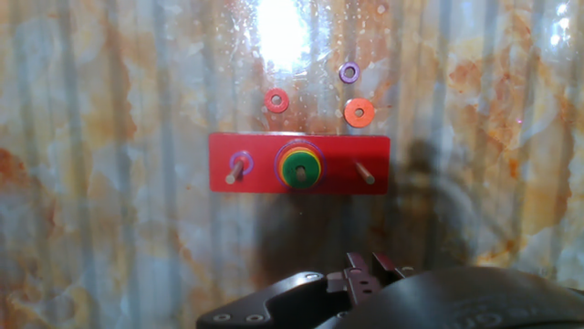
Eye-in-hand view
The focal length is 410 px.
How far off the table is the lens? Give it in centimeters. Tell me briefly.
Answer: The camera is at 41.5 cm.
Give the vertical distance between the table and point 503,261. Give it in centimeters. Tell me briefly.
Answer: Its height is 0.0 cm.
